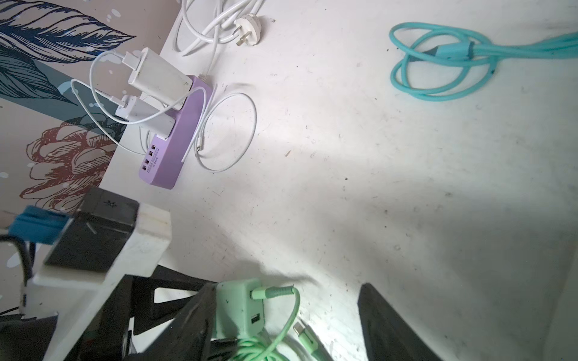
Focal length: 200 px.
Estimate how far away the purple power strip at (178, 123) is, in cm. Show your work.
Real size ≈ 15.6 cm
Edges: (153, 185), (198, 77)
Size in pixels = √((198 − 153)² + (185 − 77)²) = 117 px
Distance = focal length × real size ÷ size in pixels = 200 × 15.6 ÷ 117 = 26.7 cm
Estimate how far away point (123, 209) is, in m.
0.11
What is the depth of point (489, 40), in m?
0.15
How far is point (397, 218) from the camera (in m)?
0.15
